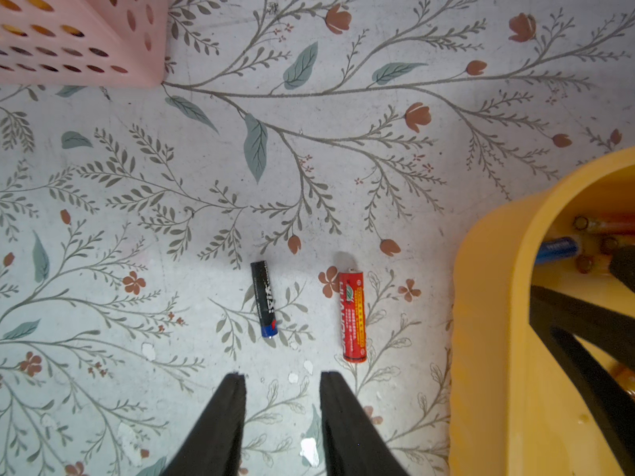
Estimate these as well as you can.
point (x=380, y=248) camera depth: 17 cm.
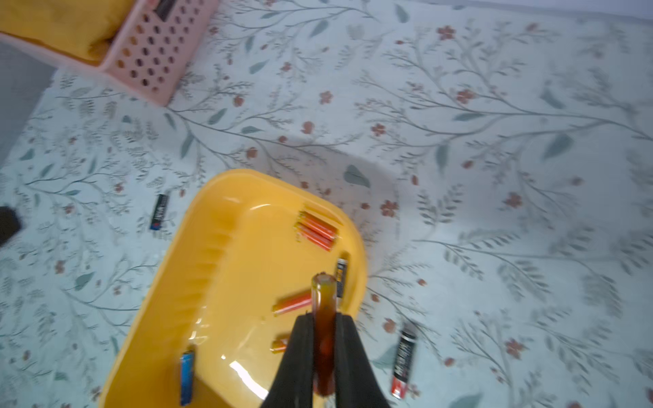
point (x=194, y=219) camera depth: 21 cm.
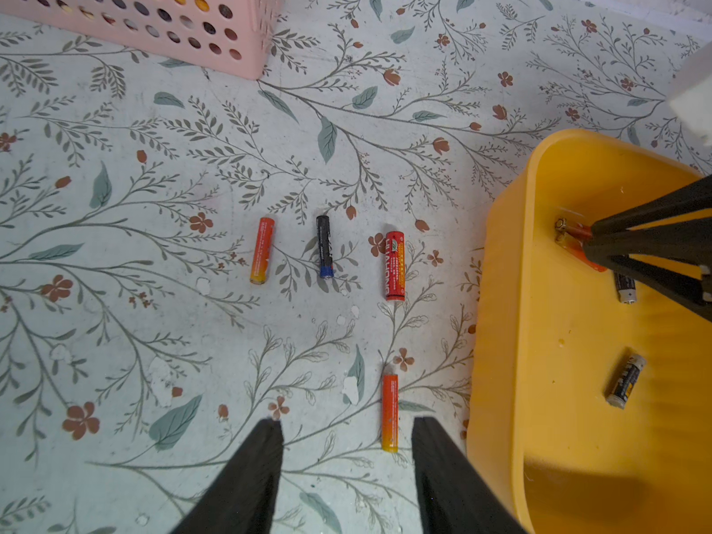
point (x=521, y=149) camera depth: 27 cm.
